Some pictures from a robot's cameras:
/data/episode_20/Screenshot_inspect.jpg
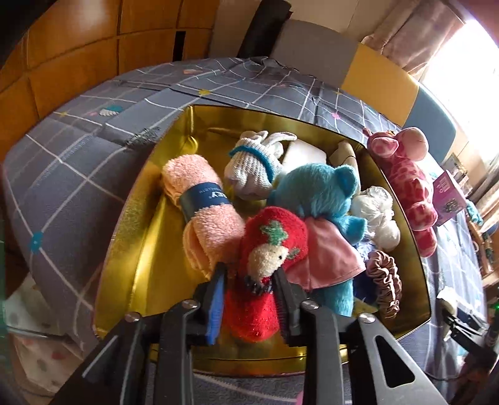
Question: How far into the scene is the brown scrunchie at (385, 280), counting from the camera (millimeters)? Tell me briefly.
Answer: Roughly 129 mm.

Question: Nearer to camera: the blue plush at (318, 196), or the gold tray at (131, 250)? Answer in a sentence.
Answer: The gold tray is nearer.

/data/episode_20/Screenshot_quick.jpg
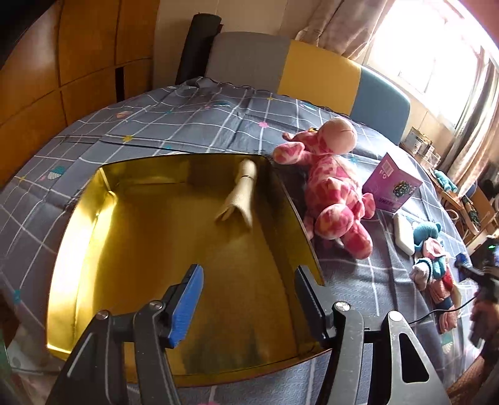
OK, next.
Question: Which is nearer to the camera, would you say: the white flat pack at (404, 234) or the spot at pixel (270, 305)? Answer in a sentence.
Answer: The spot at pixel (270, 305) is in front.

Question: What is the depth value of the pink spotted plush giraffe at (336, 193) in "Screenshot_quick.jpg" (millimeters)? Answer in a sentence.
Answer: Its depth is about 222 mm.

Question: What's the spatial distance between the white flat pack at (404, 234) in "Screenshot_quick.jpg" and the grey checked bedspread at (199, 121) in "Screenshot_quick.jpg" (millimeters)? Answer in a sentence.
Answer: I'd say 556 mm.

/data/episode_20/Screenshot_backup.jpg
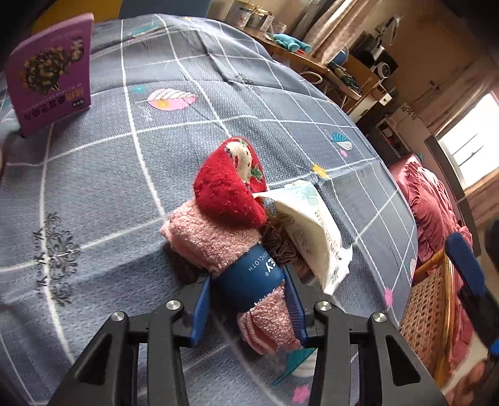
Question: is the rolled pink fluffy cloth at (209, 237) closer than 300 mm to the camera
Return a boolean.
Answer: true

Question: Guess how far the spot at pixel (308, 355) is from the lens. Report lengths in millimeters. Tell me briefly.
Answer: Roughly 125 mm.

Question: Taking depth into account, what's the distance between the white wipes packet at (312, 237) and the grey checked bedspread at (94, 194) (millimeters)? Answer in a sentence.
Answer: I'd say 174 mm.

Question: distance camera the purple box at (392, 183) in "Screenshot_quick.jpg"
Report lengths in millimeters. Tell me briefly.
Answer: 301 mm, roughly.

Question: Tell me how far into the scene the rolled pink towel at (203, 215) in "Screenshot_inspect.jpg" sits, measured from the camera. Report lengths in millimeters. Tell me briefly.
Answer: 138 mm from the camera.

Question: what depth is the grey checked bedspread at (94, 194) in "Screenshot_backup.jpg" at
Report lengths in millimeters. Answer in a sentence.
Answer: It's 117 mm away.

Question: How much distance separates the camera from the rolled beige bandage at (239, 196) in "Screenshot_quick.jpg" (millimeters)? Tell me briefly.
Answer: Looks like 232 mm.

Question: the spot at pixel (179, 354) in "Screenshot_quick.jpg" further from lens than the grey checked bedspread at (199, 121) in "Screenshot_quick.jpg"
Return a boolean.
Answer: false

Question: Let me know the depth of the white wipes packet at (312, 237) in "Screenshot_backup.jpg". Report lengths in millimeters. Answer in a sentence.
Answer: The depth is 131 mm.

